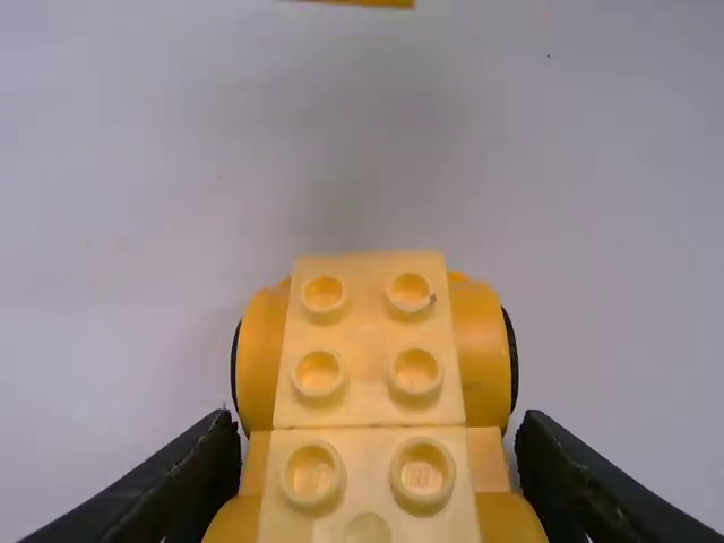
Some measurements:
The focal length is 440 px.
How far off is the yellow build at pixel [373, 378] from the hand's fingertips? Spell it out. Answer: twenty-four millimetres
What is the separation between the fingertips and the yellow block at pixel [370, 356]? Spell it out. Answer: twenty-five millimetres
